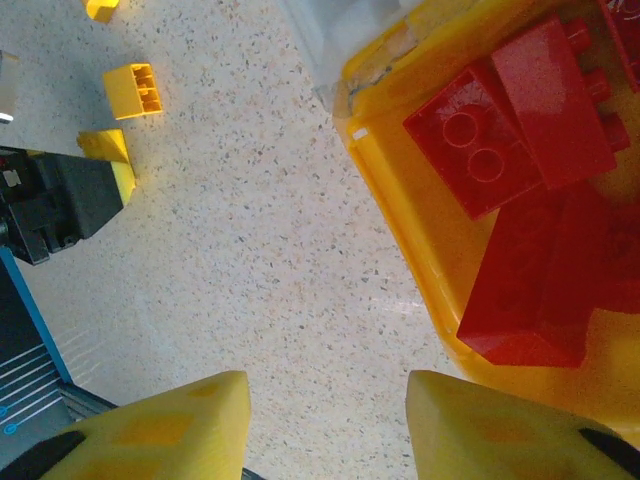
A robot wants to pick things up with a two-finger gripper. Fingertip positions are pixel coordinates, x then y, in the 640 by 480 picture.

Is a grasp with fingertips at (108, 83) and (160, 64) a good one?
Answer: Yes

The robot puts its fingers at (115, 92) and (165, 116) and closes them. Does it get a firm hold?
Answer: Yes

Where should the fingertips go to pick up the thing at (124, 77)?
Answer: [[102, 71], [178, 120]]

